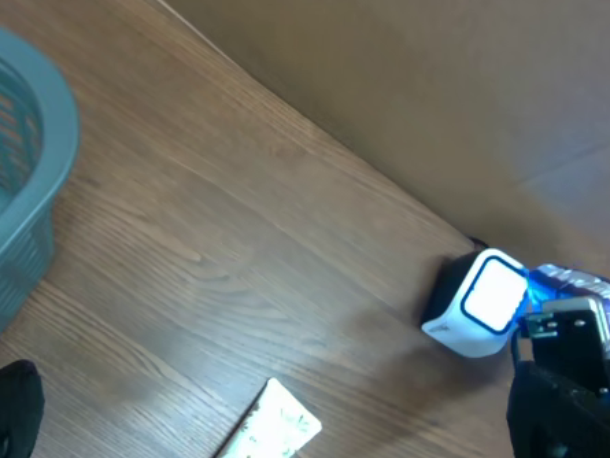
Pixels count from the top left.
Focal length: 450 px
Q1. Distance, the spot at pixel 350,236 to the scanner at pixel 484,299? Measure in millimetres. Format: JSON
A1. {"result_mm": 184}

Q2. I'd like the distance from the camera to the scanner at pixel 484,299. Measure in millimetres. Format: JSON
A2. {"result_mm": 569}

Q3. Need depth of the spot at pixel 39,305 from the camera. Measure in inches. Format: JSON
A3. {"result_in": 18}

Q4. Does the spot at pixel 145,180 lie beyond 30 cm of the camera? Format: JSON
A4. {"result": true}

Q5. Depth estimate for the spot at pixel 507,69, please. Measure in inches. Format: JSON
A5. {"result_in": 18}

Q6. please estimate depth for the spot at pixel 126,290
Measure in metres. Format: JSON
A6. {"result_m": 0.49}

